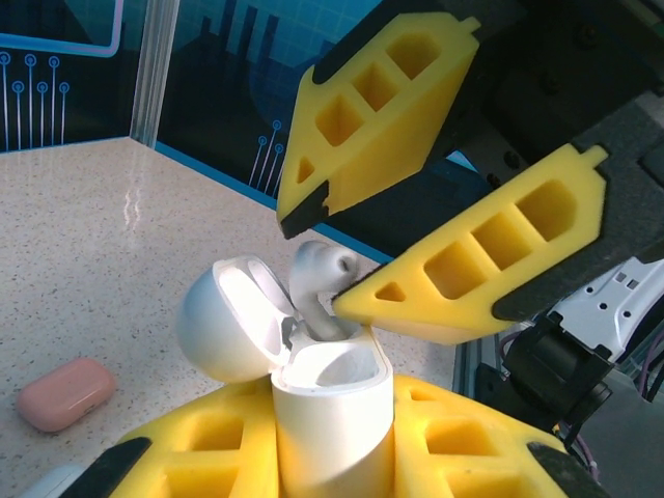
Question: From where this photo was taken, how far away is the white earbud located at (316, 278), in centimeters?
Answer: about 10.4cm

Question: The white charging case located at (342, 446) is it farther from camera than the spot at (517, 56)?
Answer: no

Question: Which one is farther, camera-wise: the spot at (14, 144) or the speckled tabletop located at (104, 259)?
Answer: the spot at (14, 144)

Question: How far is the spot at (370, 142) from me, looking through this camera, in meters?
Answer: about 0.095m

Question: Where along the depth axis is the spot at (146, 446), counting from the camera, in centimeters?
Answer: about 6.2cm

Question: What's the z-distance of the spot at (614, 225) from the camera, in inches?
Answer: about 3.1in

